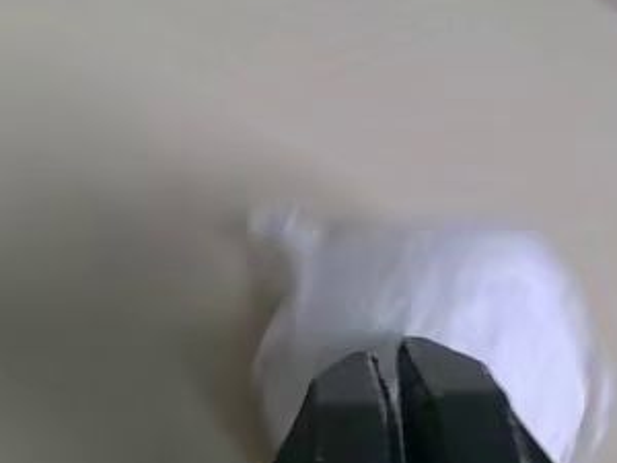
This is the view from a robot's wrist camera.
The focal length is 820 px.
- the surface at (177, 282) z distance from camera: 12.7 centimeters
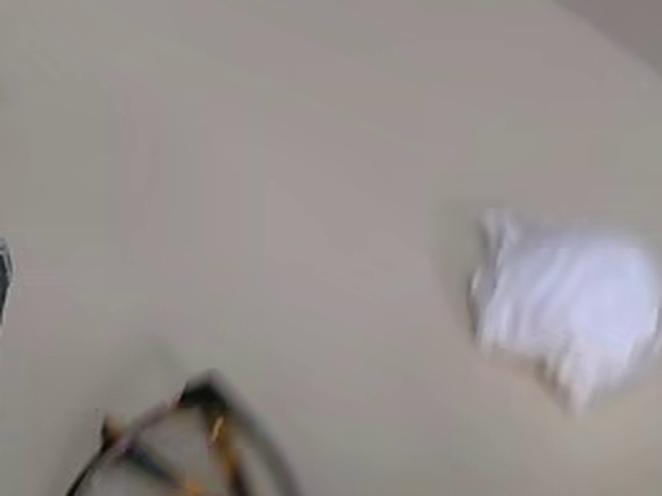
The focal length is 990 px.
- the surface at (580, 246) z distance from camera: 27.7 centimeters
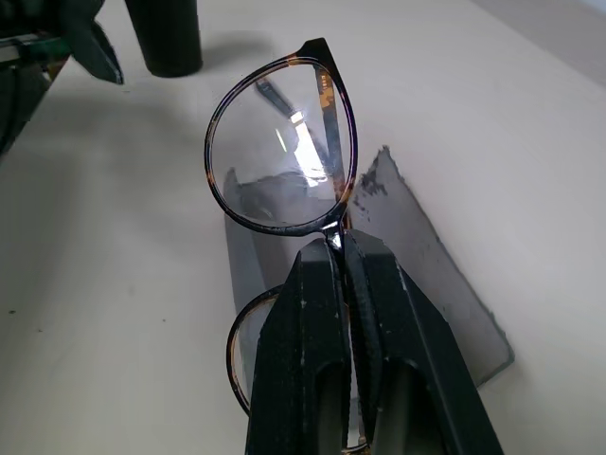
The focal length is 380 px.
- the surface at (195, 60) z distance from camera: 39.5 centimeters
